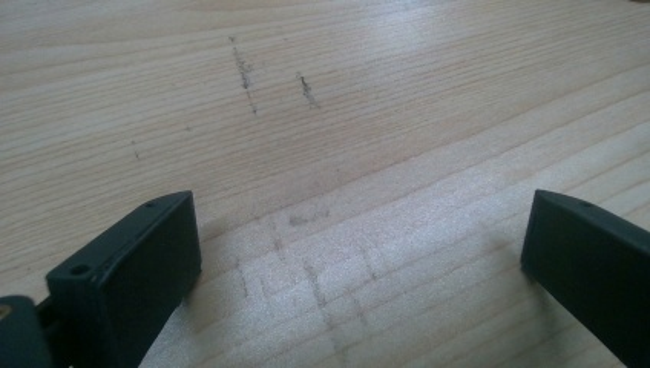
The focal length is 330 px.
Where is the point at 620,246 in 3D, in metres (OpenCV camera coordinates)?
(0.054, 0.012, 0.061)

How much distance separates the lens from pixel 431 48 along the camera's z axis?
0.14 m

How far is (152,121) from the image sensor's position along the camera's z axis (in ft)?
0.39

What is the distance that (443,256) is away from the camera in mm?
98

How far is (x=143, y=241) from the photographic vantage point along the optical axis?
6.3 centimetres

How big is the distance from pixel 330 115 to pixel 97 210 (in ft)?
0.27

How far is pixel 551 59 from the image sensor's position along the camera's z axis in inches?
5.21

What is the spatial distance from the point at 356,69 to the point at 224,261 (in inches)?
3.37

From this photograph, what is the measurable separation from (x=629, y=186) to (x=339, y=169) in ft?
0.31

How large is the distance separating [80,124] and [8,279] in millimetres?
55

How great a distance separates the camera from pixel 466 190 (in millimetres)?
107

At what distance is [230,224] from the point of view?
102 millimetres

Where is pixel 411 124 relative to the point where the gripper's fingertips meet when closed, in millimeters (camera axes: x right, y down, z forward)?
(21, -28, 5)

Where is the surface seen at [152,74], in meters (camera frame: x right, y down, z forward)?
(-0.068, -0.043, 0.130)

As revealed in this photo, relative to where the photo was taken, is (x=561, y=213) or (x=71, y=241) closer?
(x=561, y=213)

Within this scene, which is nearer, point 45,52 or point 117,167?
point 117,167

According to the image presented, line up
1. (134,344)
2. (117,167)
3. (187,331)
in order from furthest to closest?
(117,167), (187,331), (134,344)

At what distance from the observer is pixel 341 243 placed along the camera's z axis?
100mm

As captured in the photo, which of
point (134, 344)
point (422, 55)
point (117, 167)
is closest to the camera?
point (134, 344)

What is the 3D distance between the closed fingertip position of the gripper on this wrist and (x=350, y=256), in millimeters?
21

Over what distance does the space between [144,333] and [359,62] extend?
0.373 feet

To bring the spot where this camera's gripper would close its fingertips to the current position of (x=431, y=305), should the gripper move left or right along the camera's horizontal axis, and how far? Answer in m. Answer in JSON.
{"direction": "right", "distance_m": 0.020}

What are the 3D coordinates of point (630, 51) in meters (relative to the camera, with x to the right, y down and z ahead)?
(0.123, -0.054, 0.134)

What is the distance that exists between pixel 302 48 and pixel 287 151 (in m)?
0.05

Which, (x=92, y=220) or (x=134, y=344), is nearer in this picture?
(x=134, y=344)

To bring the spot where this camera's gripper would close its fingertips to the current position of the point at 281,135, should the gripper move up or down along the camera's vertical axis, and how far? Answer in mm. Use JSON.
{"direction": "up", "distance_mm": 24}

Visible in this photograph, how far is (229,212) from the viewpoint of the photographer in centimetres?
10.4
